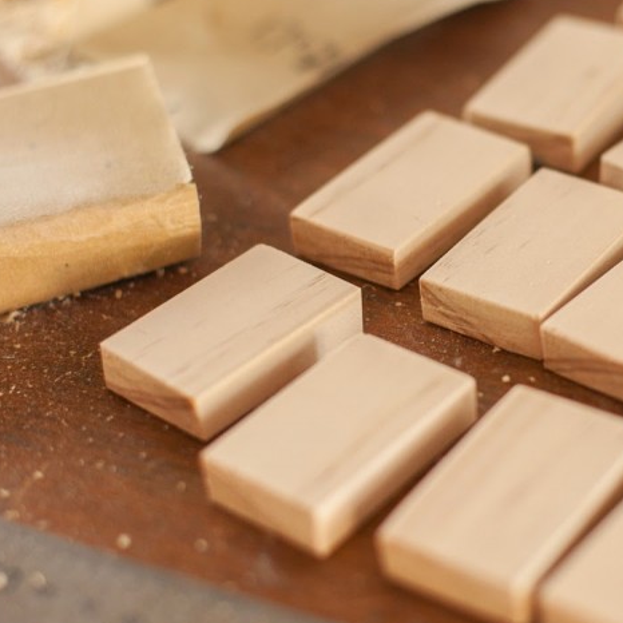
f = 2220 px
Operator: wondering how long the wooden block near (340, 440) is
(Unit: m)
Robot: Around 0.050m.
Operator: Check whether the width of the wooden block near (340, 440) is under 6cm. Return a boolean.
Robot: True
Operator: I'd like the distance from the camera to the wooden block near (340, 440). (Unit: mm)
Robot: Around 399mm.
